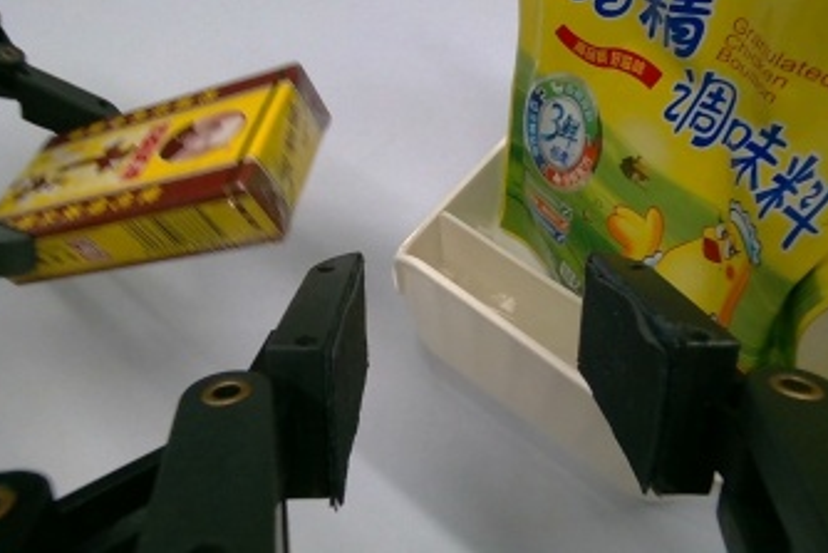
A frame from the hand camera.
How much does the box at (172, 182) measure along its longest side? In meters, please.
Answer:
0.102 meters.
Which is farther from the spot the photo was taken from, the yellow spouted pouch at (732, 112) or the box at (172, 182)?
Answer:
The box.
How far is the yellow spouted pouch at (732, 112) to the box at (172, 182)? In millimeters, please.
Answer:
158 millimeters.
